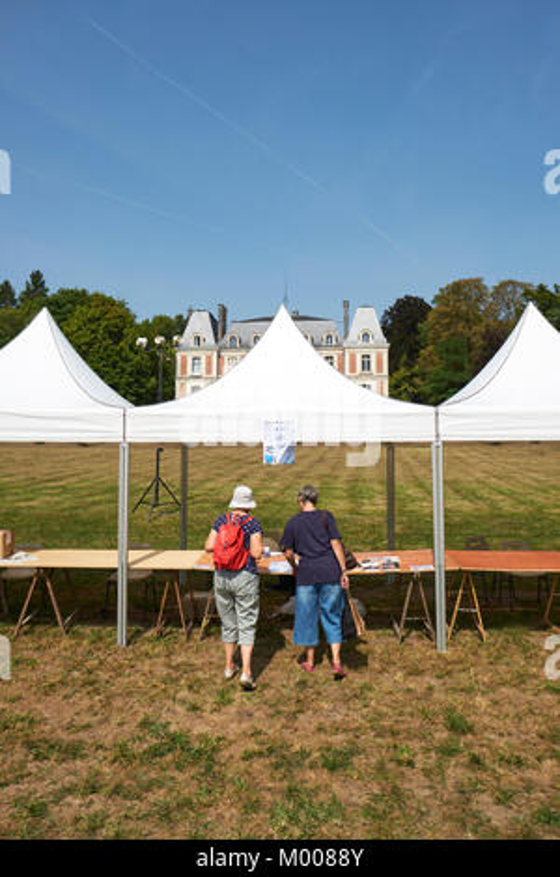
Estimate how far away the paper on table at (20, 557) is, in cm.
599.8
